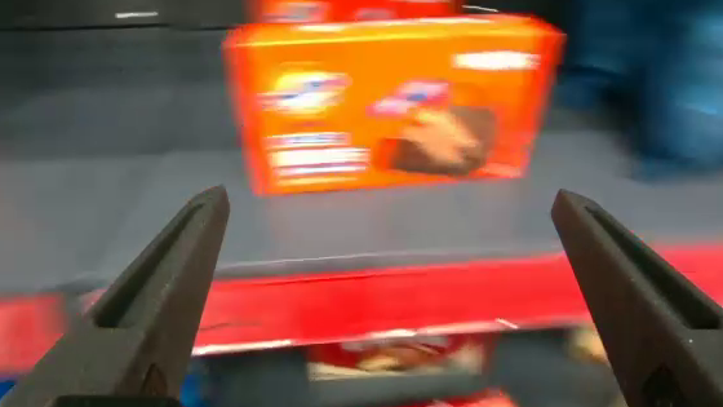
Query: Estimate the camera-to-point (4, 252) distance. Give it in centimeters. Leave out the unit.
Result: 24.7
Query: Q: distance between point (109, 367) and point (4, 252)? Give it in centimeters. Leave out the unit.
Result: 25.0
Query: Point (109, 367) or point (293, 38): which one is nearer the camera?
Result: point (109, 367)
